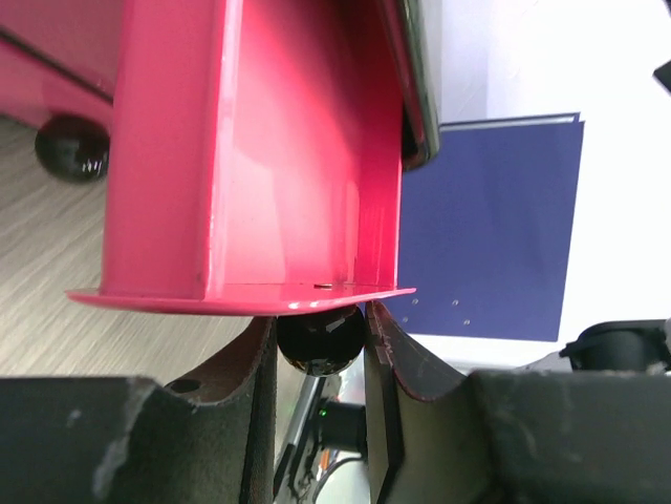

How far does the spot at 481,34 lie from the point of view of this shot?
50.4 cm
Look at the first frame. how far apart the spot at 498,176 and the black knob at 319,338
40.2 cm
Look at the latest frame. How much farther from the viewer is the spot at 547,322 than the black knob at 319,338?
41.2 cm
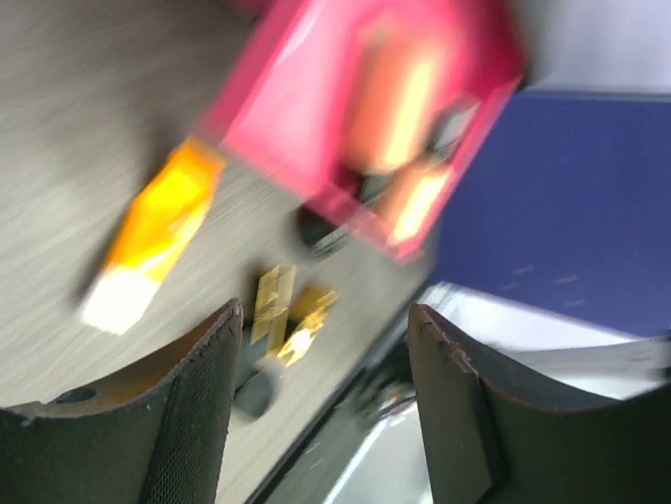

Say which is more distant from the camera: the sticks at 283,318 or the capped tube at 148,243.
The sticks
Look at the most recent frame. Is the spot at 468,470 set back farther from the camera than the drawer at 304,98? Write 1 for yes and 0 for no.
0
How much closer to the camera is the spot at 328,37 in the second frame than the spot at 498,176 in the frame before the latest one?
26.4 cm
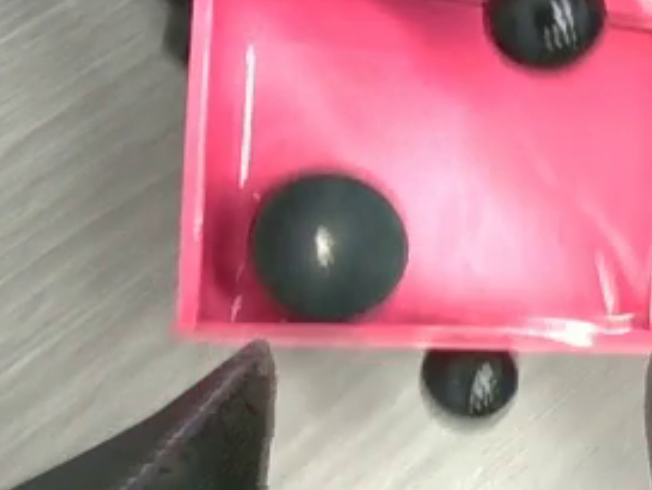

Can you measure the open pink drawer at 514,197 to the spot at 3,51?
19.6 cm
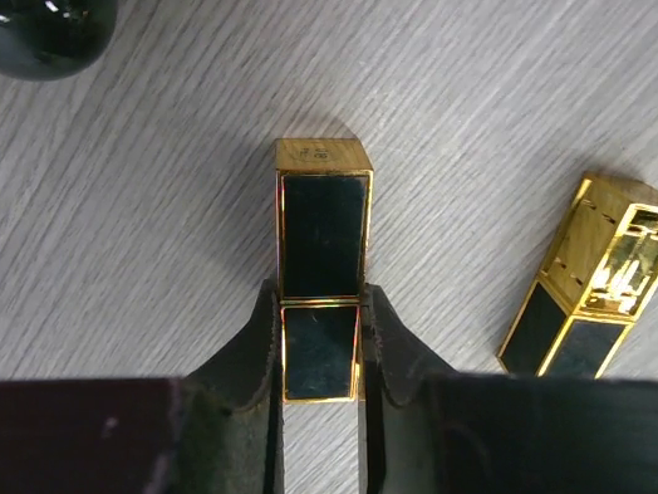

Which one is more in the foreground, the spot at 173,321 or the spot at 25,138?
The spot at 25,138
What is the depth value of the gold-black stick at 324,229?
12.0 cm
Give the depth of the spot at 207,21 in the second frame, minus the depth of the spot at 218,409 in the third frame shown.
17.8 cm
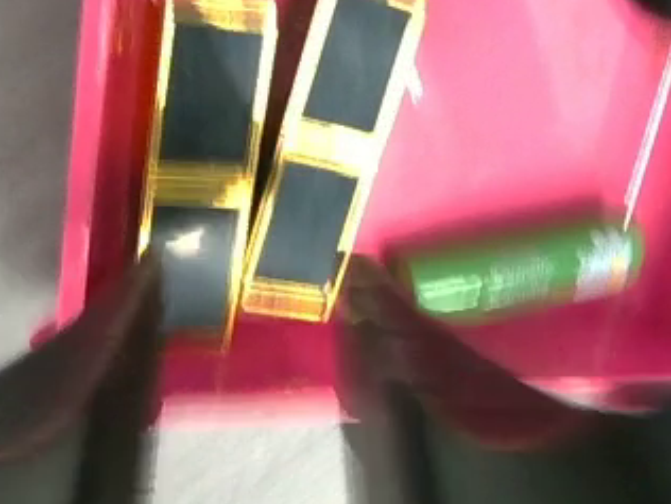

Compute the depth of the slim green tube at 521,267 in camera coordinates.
21.6 cm
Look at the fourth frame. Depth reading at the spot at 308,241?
12.2 cm
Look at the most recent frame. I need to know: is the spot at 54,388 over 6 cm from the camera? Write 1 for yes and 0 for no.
1
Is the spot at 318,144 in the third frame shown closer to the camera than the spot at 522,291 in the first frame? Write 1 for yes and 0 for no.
1
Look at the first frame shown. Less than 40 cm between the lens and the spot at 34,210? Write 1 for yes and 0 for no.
1
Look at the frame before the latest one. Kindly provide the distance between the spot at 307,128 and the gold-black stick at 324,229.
2.9 cm
